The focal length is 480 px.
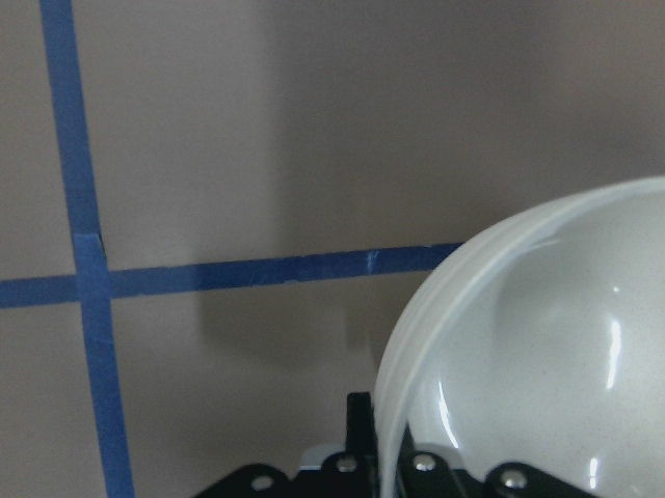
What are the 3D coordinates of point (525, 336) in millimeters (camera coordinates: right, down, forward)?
(78, 35, 199)

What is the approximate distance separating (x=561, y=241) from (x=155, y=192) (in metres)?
0.146

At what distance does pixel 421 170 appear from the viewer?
0.591ft

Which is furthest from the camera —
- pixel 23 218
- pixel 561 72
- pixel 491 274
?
pixel 561 72

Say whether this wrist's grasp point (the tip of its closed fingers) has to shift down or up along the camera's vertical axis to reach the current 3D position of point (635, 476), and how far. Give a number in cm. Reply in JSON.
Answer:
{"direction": "down", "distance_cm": 2.8}

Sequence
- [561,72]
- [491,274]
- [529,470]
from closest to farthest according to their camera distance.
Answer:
[529,470]
[491,274]
[561,72]

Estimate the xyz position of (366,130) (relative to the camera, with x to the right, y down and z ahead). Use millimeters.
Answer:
(11, -44, 175)

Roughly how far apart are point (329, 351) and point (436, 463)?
0.258 ft

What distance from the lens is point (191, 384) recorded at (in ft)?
0.592

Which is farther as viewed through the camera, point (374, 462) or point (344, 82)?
point (344, 82)

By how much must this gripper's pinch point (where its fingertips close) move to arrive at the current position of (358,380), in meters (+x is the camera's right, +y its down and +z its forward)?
(-0.003, -0.006, 0.030)

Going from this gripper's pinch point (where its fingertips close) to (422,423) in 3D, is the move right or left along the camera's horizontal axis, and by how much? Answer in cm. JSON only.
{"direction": "right", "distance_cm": 2.1}

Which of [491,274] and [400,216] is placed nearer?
[491,274]

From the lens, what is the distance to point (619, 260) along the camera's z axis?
0.578 feet

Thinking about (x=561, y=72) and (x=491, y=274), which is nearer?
(x=491, y=274)

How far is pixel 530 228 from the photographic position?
0.163 m

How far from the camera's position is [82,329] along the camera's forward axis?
0.171 metres

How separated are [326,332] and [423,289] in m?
0.047

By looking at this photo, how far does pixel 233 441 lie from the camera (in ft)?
0.613

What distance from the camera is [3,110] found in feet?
0.509

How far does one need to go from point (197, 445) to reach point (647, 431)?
173 millimetres

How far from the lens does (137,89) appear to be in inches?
6.33

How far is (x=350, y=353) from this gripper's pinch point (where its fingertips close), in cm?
3.3

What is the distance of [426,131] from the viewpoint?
0.178 metres

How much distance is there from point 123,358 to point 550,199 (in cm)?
17.3

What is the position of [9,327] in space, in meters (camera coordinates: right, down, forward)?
(-0.113, 0.027, 0.167)

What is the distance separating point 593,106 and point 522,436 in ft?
0.438
